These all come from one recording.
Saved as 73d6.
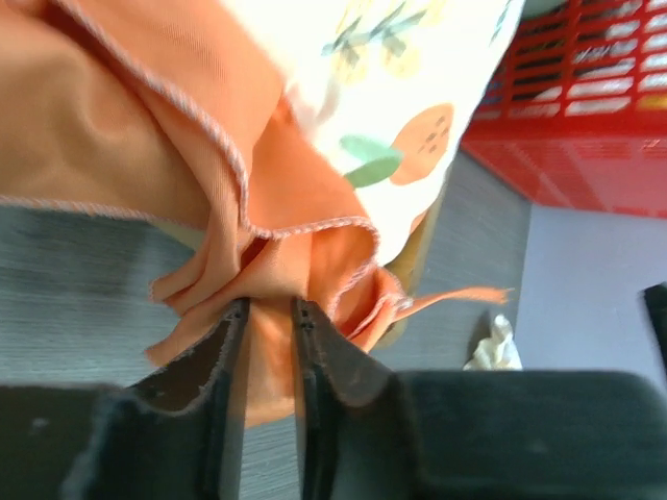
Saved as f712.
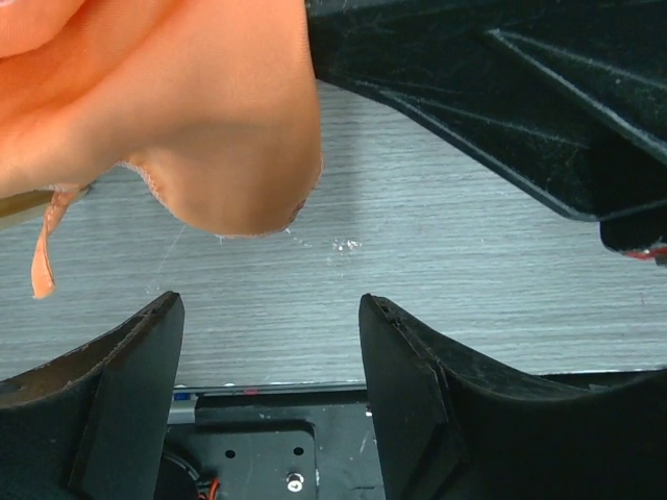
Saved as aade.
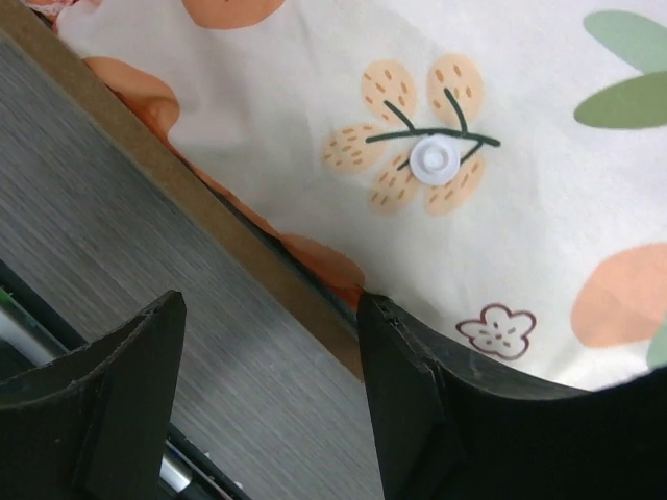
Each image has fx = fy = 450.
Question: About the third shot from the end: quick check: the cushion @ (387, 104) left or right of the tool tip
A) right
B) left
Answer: A)

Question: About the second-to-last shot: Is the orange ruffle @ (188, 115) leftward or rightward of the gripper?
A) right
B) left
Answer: B)

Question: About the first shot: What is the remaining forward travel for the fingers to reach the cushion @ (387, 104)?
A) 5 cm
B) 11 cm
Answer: A)

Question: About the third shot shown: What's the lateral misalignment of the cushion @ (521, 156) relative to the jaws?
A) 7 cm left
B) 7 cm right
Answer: B)

